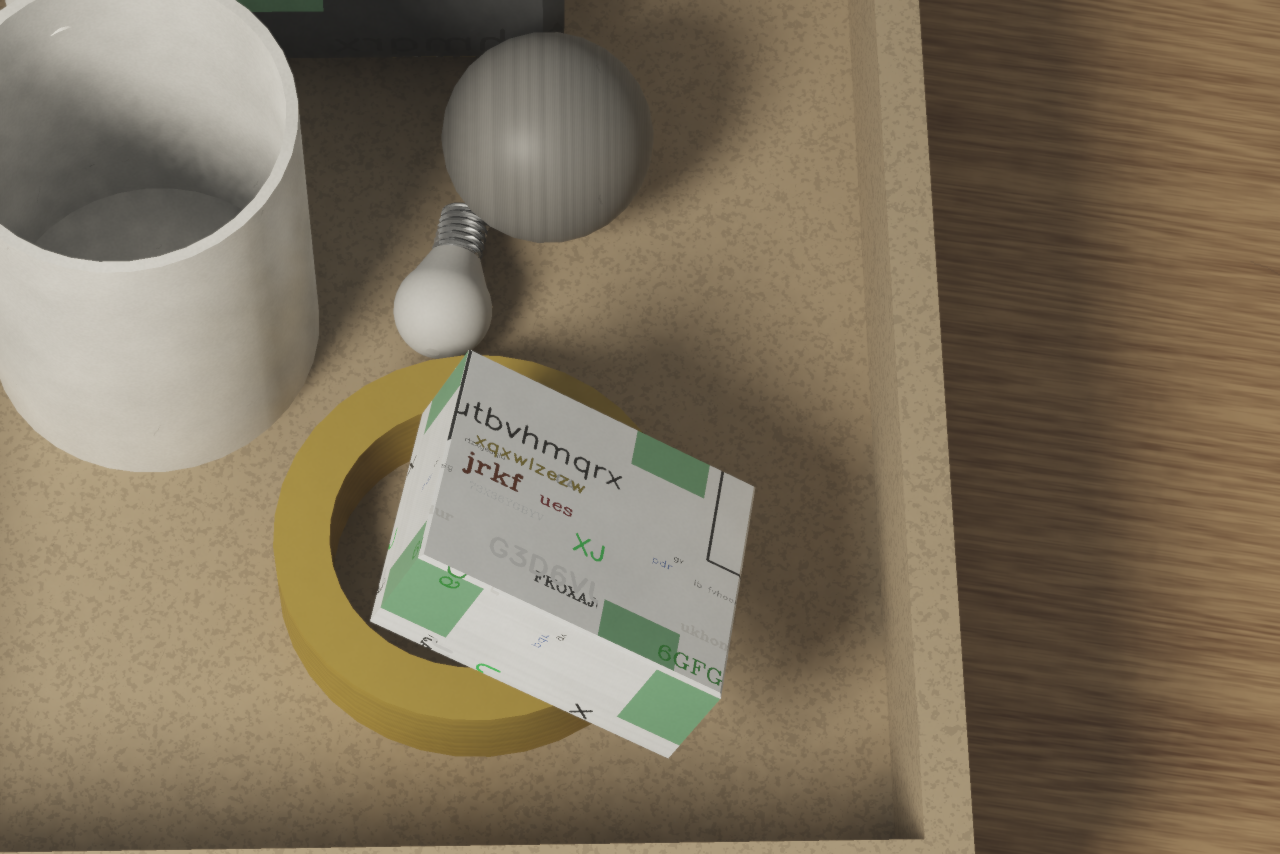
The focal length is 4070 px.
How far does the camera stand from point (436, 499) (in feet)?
3.22

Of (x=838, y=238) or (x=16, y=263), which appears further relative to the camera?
(x=838, y=238)

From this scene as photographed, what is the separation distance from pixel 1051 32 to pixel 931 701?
25.7 centimetres

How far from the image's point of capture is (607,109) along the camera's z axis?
1071 millimetres

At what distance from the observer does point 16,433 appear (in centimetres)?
109.1

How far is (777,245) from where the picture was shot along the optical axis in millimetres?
1123

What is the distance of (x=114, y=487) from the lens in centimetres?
108.4

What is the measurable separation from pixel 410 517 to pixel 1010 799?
17.8cm

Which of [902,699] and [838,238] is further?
[838,238]

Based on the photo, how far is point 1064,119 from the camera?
3.763 feet

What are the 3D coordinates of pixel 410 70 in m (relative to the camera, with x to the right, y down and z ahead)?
(-0.065, -0.100, 1.146)

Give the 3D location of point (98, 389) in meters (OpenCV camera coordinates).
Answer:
(-0.139, -0.010, 1.046)

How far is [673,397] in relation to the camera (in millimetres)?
1100

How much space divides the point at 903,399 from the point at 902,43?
0.347 feet

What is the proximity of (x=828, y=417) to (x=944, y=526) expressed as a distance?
0.332ft

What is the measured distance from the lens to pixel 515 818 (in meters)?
1.04

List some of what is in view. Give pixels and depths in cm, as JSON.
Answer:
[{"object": "ball", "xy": [547, 137], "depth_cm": 106.6}, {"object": "box", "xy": [567, 555], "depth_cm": 99.0}]

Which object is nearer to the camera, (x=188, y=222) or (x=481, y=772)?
(x=481, y=772)
